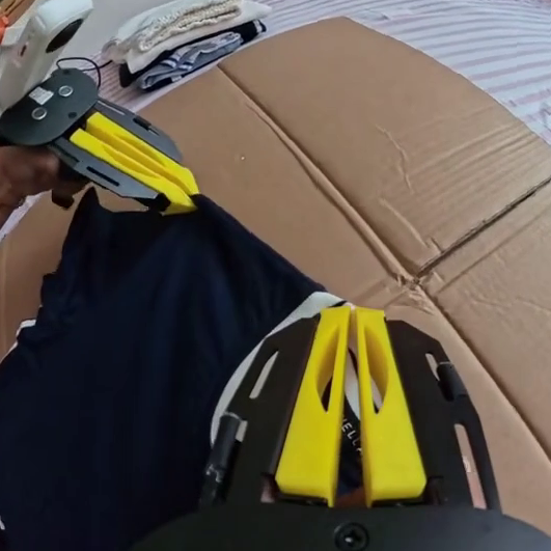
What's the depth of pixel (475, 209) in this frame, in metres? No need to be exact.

0.25

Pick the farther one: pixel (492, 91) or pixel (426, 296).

pixel (492, 91)

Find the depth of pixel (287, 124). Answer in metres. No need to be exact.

0.37

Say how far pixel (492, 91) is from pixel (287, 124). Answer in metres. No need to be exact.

0.34

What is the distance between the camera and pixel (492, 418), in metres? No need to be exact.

0.17

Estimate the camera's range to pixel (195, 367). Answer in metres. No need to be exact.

0.25

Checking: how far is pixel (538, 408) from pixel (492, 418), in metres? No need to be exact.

0.05

